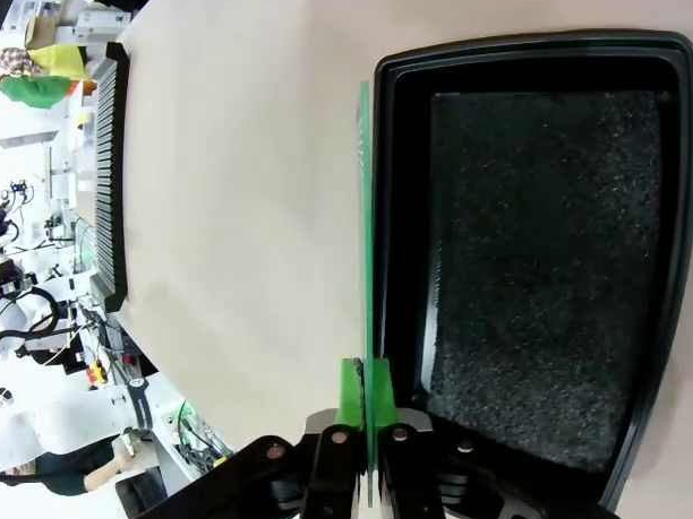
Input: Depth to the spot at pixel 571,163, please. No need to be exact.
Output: 0.14m
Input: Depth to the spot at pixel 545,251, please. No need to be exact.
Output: 0.15m
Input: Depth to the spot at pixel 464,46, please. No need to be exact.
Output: 0.14m
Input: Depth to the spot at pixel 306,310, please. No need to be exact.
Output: 0.29m
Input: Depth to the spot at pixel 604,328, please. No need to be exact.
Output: 0.13m
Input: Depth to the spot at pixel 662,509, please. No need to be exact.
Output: 0.12m
